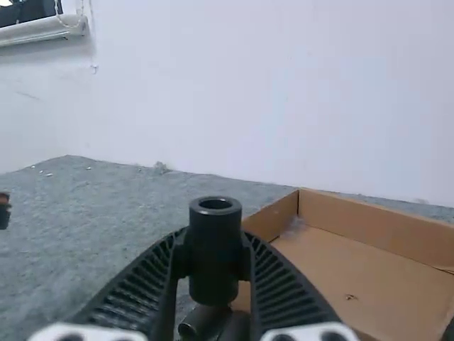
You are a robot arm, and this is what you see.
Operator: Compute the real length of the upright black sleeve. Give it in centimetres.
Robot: 4.0 cm
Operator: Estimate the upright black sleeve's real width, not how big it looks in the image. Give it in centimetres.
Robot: 2.1 cm
